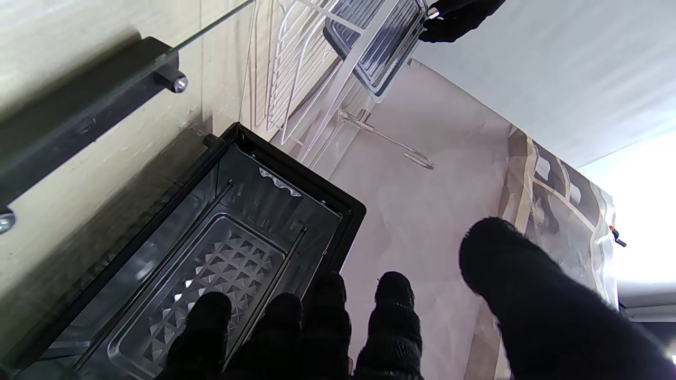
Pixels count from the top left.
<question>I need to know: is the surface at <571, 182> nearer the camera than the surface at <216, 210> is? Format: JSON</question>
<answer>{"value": false}</answer>
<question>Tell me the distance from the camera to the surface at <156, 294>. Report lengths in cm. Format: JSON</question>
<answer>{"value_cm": 34.9}</answer>
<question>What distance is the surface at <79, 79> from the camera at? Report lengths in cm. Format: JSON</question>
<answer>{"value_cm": 13.5}</answer>
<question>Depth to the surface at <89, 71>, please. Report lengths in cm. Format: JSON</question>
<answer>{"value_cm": 13.8}</answer>
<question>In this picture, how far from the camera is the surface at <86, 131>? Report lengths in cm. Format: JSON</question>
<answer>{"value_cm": 13.3}</answer>
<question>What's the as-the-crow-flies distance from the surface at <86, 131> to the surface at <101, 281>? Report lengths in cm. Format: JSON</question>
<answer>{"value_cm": 13.5}</answer>
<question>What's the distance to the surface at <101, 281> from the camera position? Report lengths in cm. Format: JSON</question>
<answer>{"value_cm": 21.1}</answer>
